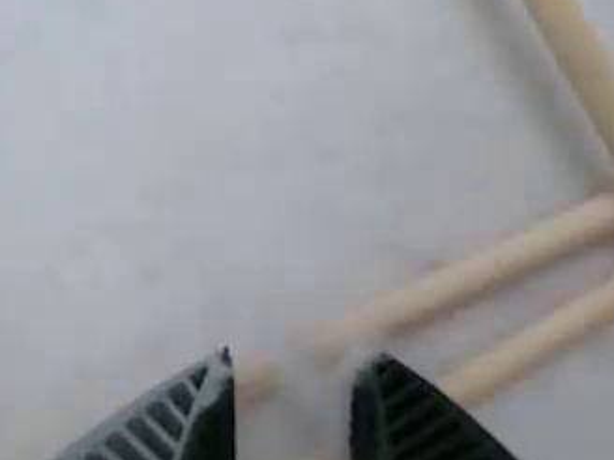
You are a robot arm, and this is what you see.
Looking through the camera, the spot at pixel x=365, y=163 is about 12.4 centimeters away.
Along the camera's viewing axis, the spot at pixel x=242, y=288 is 12.9 centimeters out.
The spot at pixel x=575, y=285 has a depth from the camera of 12.5 centimeters.
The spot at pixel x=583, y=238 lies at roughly 12.3 centimeters from the camera.
